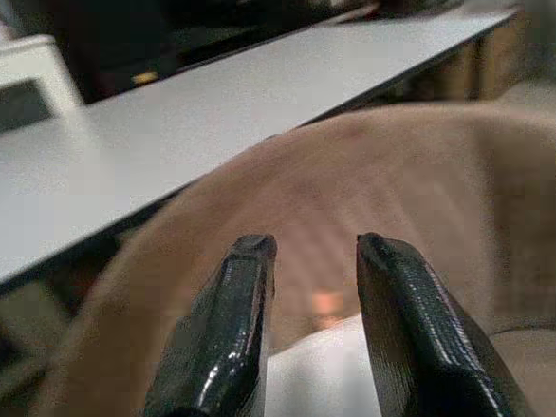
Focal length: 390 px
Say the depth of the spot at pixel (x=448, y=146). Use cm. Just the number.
49.4
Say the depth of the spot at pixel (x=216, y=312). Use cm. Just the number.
6.4
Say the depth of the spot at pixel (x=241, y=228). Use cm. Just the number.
41.5
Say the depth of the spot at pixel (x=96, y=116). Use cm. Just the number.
90.4
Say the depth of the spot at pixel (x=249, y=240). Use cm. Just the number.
9.3
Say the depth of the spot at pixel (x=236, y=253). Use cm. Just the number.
8.3
